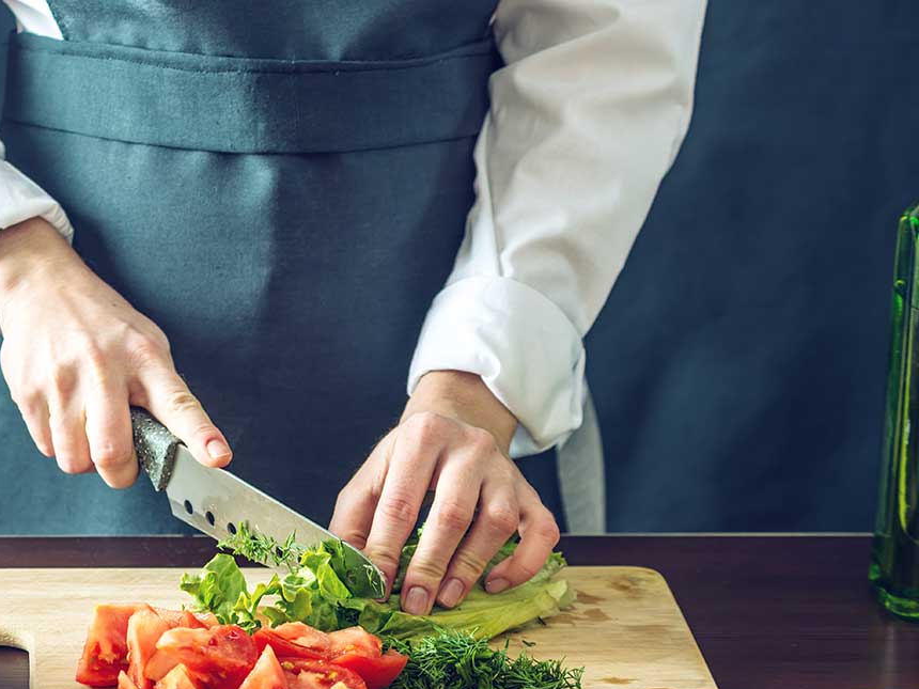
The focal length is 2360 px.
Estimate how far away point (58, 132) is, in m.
1.48
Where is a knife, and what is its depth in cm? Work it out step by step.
Pixel: (233, 500)
Edge pixels: (136, 444), (385, 590)
Size in pixels = sqrt((385 - 136)^2 + (590 - 444)^2) = 289 px
Real size ≈ 16.0 cm
Depth = focal length * real size / size in pixels = 2360 * 16.0 / 289 = 130.7 cm
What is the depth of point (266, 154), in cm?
142.9
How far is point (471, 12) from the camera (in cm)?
145.9
